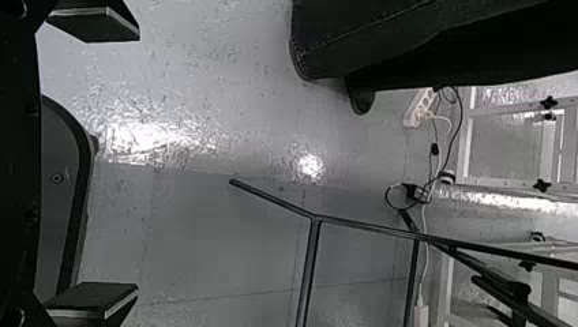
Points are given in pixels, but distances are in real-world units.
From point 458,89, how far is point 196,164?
1114mm

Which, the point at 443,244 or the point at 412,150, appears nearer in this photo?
the point at 443,244

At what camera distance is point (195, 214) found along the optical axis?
0.690m

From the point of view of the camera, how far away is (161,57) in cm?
64.6

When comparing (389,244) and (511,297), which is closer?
(511,297)

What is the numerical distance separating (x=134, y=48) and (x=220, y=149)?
11.08 inches

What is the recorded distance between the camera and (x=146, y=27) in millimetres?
628

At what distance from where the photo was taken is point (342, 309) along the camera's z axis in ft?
3.056

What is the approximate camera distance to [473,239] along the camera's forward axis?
1327 millimetres

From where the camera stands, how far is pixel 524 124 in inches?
62.41

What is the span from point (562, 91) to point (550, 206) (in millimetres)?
730

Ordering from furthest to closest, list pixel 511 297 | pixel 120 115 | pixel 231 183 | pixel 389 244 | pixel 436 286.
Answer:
pixel 436 286
pixel 389 244
pixel 231 183
pixel 120 115
pixel 511 297

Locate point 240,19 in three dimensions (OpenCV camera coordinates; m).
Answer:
(-0.122, -0.359, 0.737)

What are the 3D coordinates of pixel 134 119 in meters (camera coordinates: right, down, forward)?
(-0.330, -0.092, 0.624)

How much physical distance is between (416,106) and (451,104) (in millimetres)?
295

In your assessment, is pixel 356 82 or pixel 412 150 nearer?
pixel 356 82

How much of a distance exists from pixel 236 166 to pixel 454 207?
3.236 ft

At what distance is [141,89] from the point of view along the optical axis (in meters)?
0.629

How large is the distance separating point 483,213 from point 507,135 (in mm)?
445

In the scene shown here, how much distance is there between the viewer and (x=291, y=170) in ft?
2.698

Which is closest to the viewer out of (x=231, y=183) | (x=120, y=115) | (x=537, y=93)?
(x=120, y=115)

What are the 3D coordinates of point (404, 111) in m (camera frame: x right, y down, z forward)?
(0.415, -0.186, 1.063)

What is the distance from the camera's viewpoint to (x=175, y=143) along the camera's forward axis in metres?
0.665
